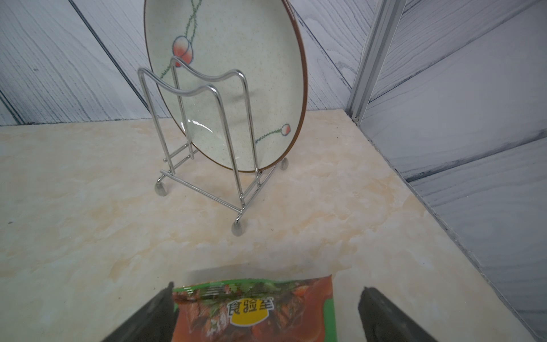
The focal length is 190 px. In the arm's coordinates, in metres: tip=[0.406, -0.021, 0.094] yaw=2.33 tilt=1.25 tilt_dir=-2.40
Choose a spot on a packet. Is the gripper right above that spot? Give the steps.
Packet: pixel (254, 313)
Where the gripper would land: (268, 314)
Error right in the picture ≈ -0.009 m
Error up in the picture ≈ 0.000 m
Picture right, in the arm's axes = (cos(yaw), sin(yaw)) = (cos(2.33), sin(2.33)) = (-0.688, 0.725)
Picture up, in the arm's axes = (-sin(yaw), cos(yaw)) = (-0.725, -0.688)
Move = error right × picture right + error up × picture up = -0.009 × (-0.688, 0.725) + 0.000 × (-0.725, -0.688) = (0.006, -0.007) m
Target = tip + move = (0.406, -0.021) + (0.006, -0.007) = (0.412, -0.028) m
Length of the move = √(0.006² + (-0.007)²) = 0.009 m
Lined up (within 0.02 m)? 0.009 < 0.02, so yes
